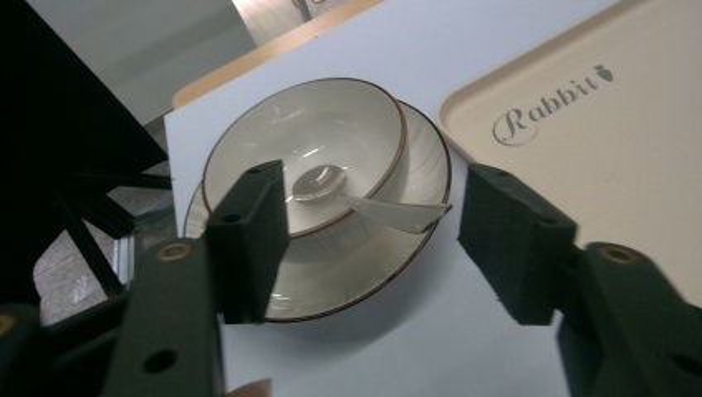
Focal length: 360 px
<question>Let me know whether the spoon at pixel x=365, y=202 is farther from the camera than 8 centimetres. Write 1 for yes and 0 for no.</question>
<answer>1</answer>
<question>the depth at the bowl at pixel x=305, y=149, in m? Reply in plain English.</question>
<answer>Along the camera's viewing axis, the bowl at pixel x=305, y=149 is 0.235 metres out.</answer>
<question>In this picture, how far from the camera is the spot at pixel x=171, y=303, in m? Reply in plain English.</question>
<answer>The spot at pixel x=171, y=303 lies at roughly 0.060 metres from the camera.</answer>
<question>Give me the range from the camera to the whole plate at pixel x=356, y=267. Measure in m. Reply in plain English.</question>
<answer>The range from the camera to the whole plate at pixel x=356, y=267 is 0.210 metres.</answer>
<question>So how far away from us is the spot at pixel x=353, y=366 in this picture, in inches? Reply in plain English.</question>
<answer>In camera coordinates, the spot at pixel x=353, y=366 has a depth of 7.3 inches.</answer>
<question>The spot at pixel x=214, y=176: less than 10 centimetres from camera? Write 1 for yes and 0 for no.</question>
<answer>0</answer>
